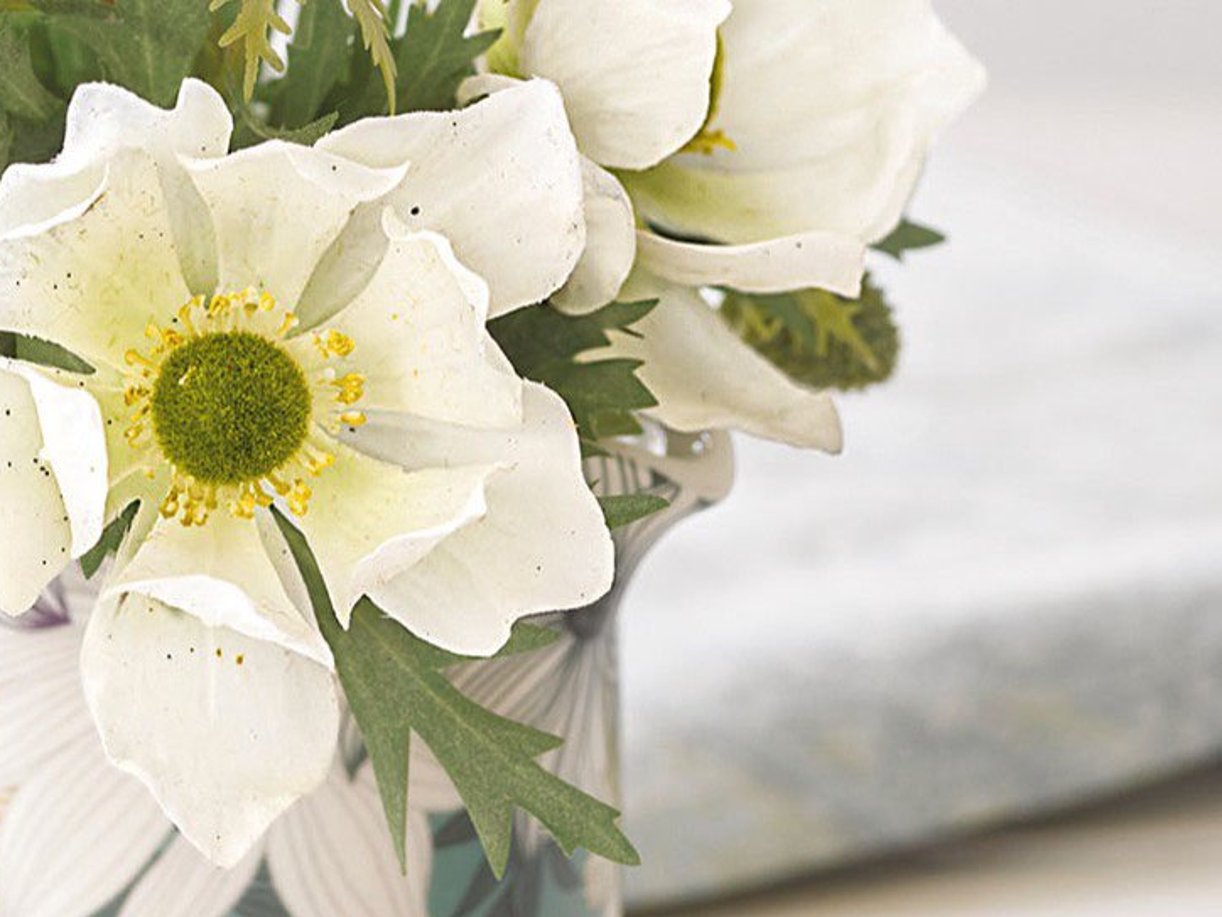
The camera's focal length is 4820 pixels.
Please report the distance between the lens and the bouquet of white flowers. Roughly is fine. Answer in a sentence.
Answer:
Seen from the camera, the bouquet of white flowers lies at a depth of 21 inches.
